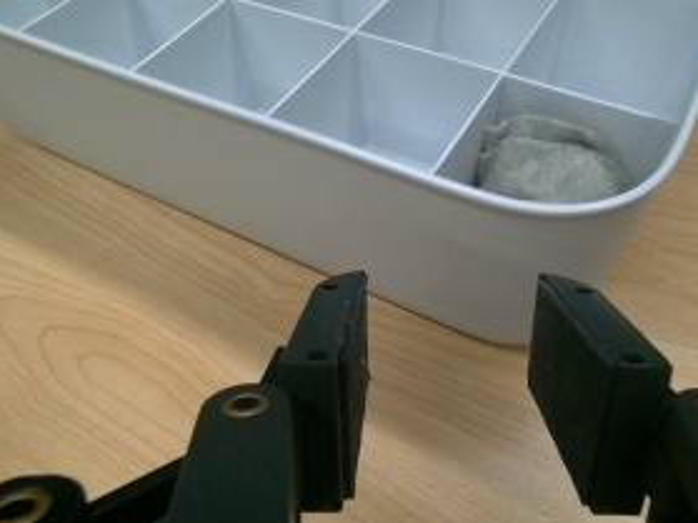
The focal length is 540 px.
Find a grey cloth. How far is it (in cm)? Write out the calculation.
Location: (549, 161)
Endpoints: (481, 158), (614, 158)
Size in the image = 614 - 481 = 133 px
Real size ~ 4.6 cm
Distance from the camera = focal length * real size / size in the image = 540 * 4.6 / 133 = 18.7 cm
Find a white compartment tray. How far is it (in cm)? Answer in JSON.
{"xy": [258, 136], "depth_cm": 14.9}
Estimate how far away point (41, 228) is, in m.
0.233
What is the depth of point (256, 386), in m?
0.073
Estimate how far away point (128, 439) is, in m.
0.180
